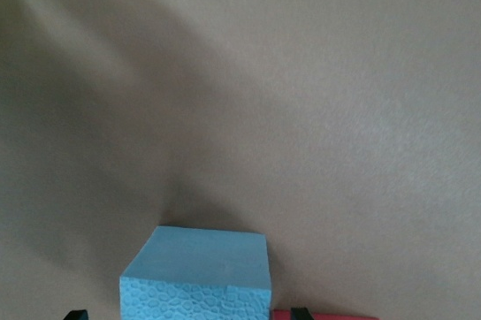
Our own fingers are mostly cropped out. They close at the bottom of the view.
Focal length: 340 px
Operator: The light blue cube at <197, 316>: nearer than 1.7 centimeters to the end effector's fingertips?
Robot: no
